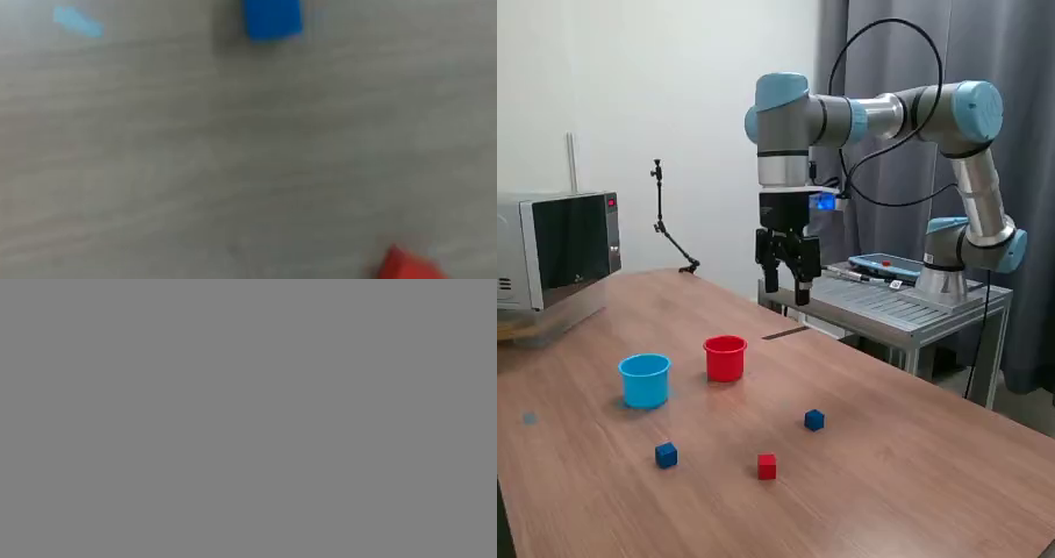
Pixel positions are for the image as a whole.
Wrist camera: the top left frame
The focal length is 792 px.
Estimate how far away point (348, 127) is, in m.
0.40
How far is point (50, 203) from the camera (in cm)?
39.7
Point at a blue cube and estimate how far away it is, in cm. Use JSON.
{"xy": [272, 8], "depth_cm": 36.6}
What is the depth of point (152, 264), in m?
0.40
